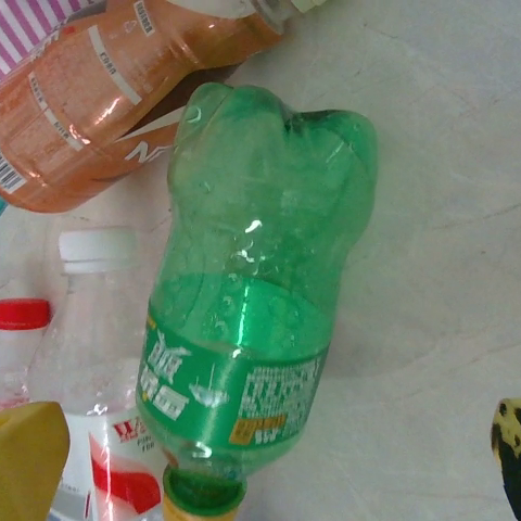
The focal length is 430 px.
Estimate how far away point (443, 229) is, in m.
0.13
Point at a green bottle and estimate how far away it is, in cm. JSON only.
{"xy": [256, 316], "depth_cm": 11.3}
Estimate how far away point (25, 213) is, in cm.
29.3
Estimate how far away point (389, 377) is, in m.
0.15
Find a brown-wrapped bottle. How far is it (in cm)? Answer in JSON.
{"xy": [102, 87], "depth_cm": 14.5}
